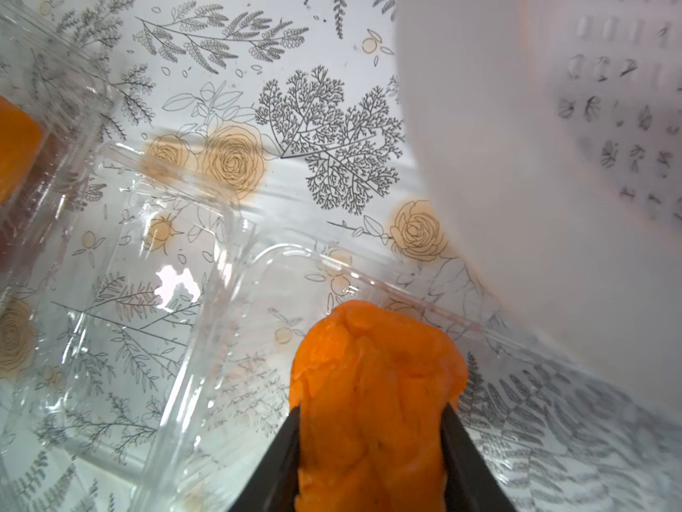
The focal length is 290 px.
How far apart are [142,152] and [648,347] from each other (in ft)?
0.870

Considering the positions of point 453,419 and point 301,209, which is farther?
point 301,209

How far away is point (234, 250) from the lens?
157 millimetres

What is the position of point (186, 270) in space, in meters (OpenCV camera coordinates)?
(-0.083, 0.007, 0.164)

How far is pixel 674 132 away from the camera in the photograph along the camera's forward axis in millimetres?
103

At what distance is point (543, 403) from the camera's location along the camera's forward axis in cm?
11.3

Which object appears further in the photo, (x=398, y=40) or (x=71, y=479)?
(x=71, y=479)

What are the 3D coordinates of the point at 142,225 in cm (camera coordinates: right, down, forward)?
(-11.2, -1.6, 17.4)

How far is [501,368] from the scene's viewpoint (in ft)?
0.387

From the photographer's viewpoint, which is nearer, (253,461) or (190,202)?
(253,461)

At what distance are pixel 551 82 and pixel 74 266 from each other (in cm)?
27.0

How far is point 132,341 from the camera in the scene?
170 millimetres

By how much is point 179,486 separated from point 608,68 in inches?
10.74

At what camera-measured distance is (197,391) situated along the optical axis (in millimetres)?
157

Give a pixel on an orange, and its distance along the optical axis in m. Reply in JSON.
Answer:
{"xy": [374, 376], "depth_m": 0.078}

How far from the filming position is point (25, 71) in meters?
0.208

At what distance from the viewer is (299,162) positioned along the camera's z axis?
0.151 meters

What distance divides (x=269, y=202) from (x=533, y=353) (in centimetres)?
14.1
